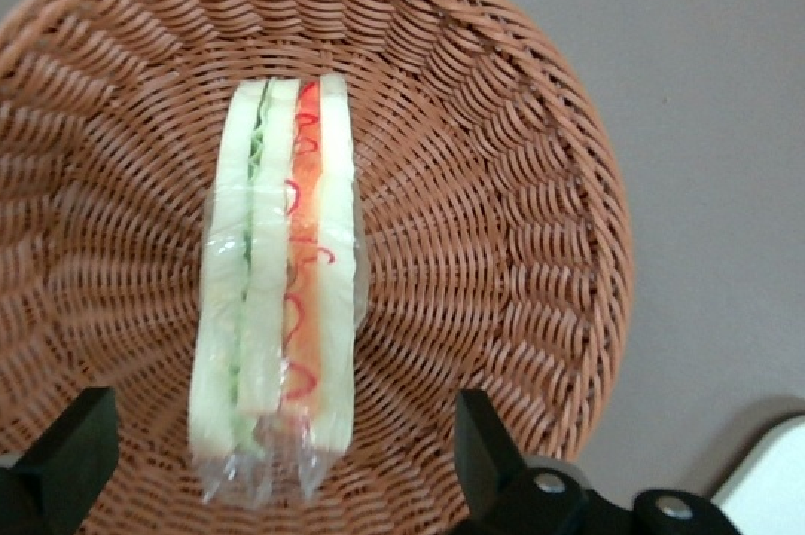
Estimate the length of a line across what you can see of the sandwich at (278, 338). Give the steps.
Real span ≈ 15.6 cm
Edge pixels: (263, 504), (302, 81)
Apparent span = sqrt((302 - 263)^2 + (504 - 81)^2) = 425 px
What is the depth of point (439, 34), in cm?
23.2
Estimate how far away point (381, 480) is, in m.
0.283
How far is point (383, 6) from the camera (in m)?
0.232
